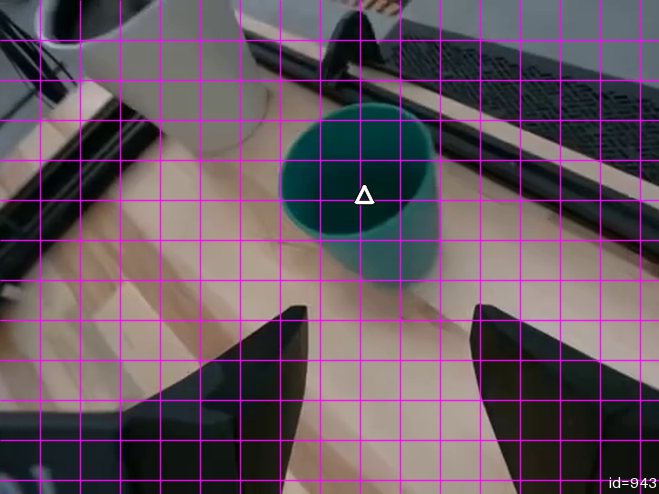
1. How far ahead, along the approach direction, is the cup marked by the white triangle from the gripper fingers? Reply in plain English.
18.0 cm from the fingertips.
